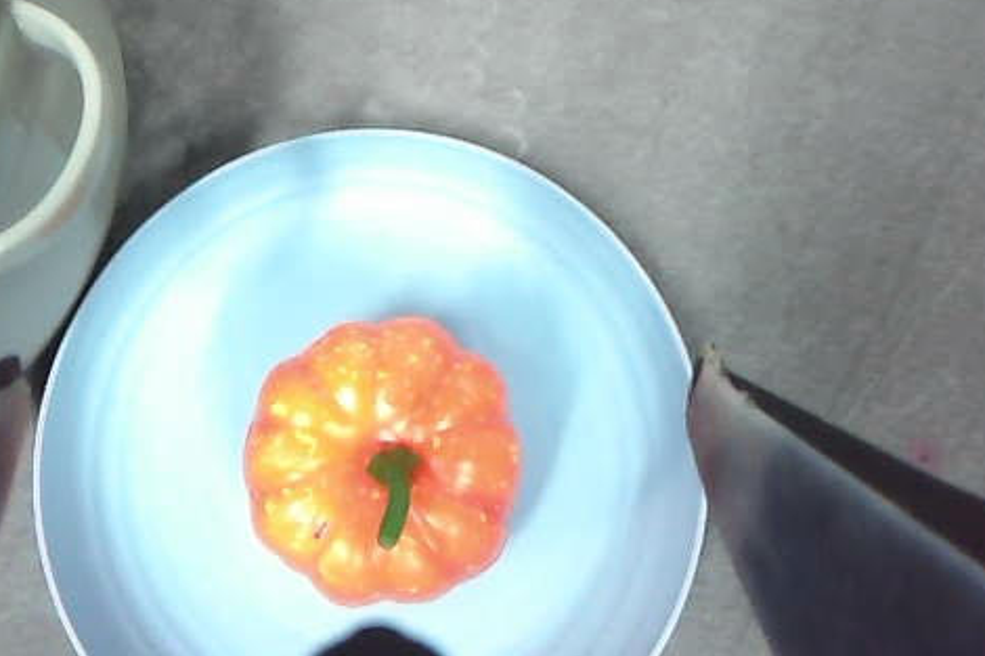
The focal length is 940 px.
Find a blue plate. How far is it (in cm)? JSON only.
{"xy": [325, 229], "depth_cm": 32.7}
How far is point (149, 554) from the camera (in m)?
0.30
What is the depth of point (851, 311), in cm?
30.9
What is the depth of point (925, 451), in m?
0.29
